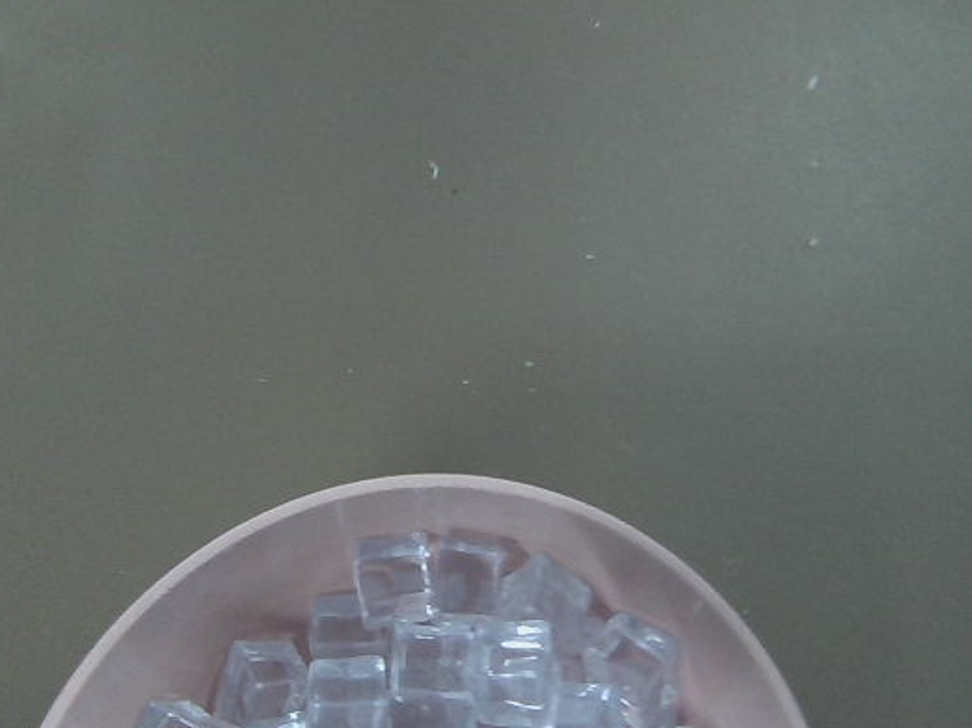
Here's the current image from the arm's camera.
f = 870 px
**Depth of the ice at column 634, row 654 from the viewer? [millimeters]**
259 millimeters

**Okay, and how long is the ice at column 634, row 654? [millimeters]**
33 millimeters

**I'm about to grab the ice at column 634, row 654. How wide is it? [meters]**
0.023 meters

